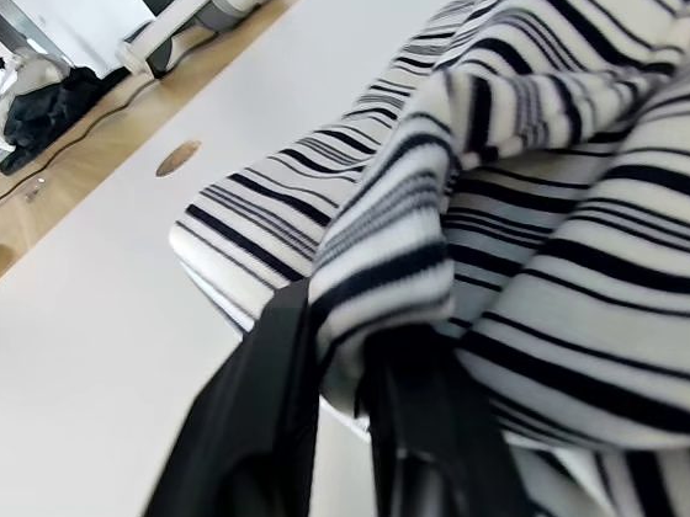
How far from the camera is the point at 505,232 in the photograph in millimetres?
101

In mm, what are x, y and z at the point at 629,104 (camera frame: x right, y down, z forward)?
(83, -45, 108)

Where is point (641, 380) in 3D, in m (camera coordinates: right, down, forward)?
(0.054, 0.023, 0.067)

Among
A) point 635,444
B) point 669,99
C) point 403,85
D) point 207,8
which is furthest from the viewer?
point 207,8

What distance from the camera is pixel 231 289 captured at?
0.379 ft

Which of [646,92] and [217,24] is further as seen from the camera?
[217,24]

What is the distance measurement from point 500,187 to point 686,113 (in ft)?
0.15

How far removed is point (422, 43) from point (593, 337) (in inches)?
6.70

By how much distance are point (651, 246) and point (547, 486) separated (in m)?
0.05

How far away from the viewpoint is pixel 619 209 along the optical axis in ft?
0.28

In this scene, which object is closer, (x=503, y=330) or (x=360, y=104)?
(x=503, y=330)

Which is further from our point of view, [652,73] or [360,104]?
[360,104]

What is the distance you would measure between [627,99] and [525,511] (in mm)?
117

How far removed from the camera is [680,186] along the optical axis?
8.3 centimetres

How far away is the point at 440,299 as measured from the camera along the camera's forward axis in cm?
6.5

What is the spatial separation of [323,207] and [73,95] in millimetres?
1137

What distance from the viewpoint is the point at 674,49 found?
0.370 feet

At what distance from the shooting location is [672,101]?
9.9 cm

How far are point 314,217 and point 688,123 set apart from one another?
0.334ft

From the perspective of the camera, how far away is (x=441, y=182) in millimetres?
76

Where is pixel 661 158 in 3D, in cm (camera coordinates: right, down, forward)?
(7.6, -2.4, 8.9)

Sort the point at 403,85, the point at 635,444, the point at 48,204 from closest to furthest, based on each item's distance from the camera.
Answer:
the point at 635,444
the point at 403,85
the point at 48,204

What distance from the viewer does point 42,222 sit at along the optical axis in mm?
431
